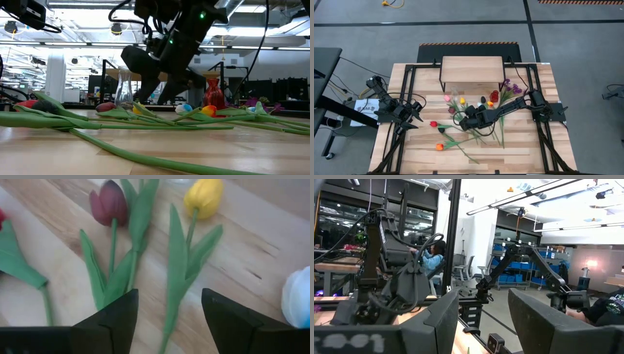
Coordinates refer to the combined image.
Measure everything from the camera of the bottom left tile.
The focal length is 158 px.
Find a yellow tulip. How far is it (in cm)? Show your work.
Pixel: (204, 197)
Edge pixels: (183, 199), (220, 199)
Apparent span = 220 − 183 = 37 px
Real span ≈ 3.5 cm
Depth = focal length × real span ÷ apparent span = 158 × 3.5 ÷ 37 = 14.9 cm
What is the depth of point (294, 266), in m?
0.143
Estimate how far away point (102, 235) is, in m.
0.168
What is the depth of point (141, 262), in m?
0.155
